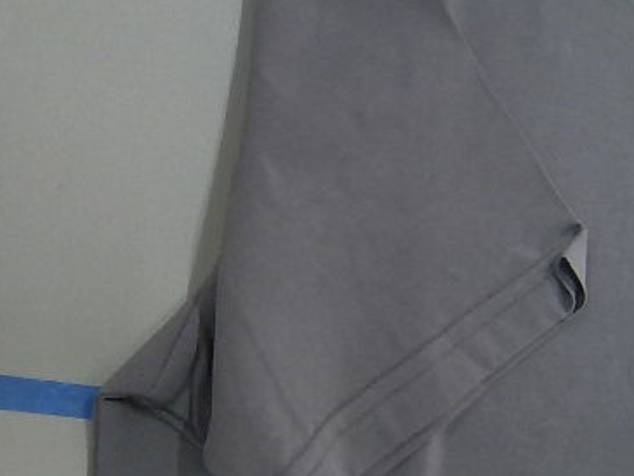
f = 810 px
How far away does the spot at (622, 233) sit from the point where this was shot?
A) 0.322m
B) 0.159m

A)

From where this photo was taken, how far away is the folded sleeve near (416, 386)?
A) 0.273m
B) 0.496m

A)

Estimate depth: the spot at (542, 99).
A) 1.065m
B) 0.327m
C) 0.590m

B)

What's the distance between the folded sleeve near (416, 386) and the spot at (551, 2)?
A) 0.176m
B) 0.290m
C) 0.787m
D) 0.478m

A)

